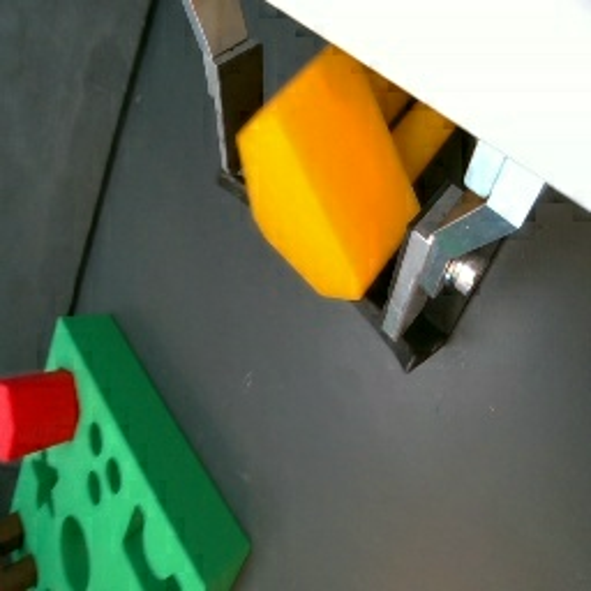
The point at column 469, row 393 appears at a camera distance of nineteen centimetres.
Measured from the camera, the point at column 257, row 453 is twenty-seven centimetres away.
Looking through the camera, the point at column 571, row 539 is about seventeen centimetres away.
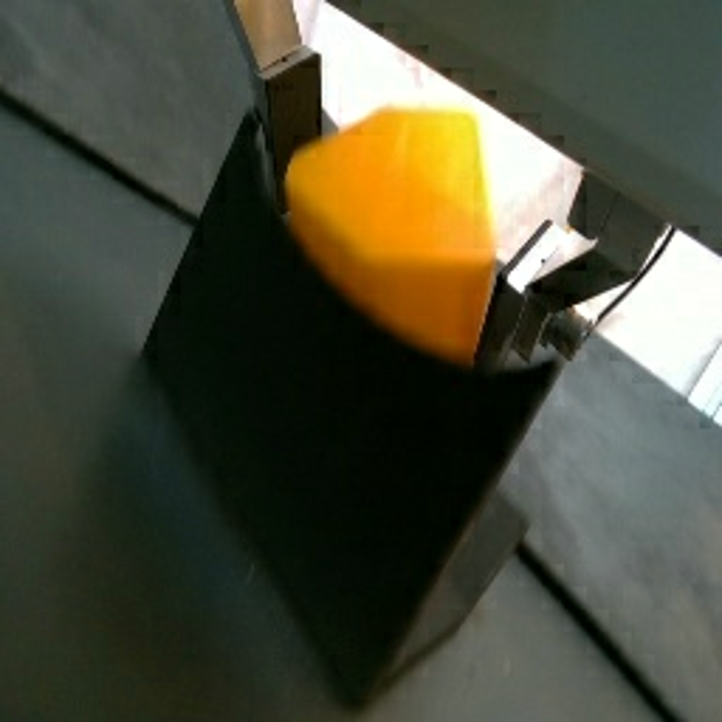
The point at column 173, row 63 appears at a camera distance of thirty-seven centimetres.
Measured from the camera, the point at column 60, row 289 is fifteen centimetres away.
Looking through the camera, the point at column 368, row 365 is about eleven centimetres away.
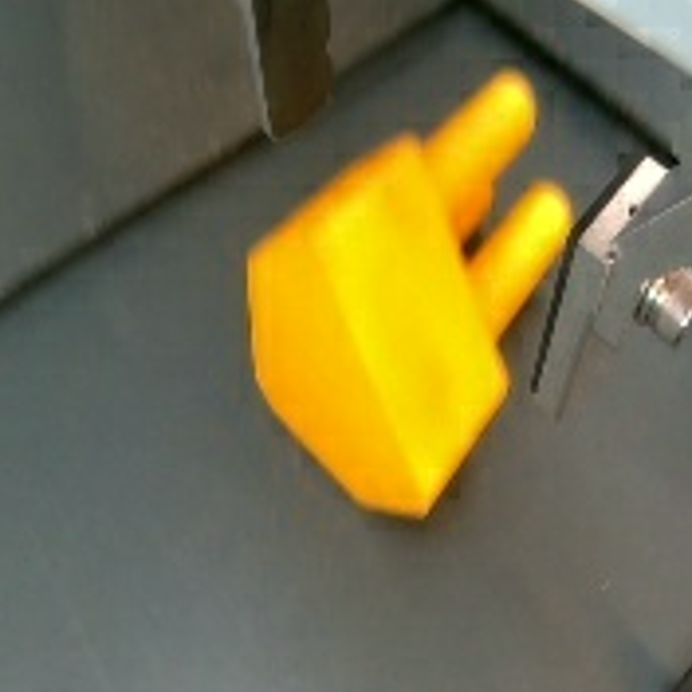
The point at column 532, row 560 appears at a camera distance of eighteen centimetres.
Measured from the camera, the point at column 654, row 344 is twenty-one centimetres away.
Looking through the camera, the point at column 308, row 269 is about fifteen centimetres away.
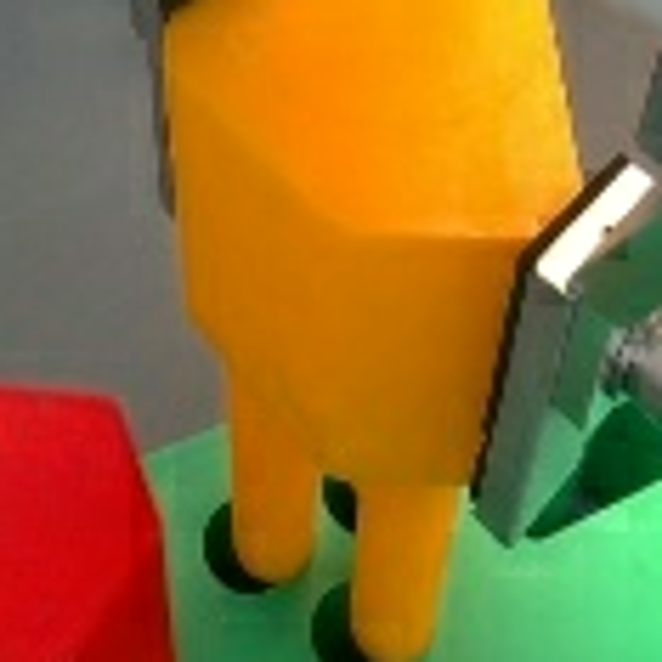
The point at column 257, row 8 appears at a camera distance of fifteen centimetres.
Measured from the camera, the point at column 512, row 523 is fourteen centimetres away.
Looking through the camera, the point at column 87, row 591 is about fourteen centimetres away.
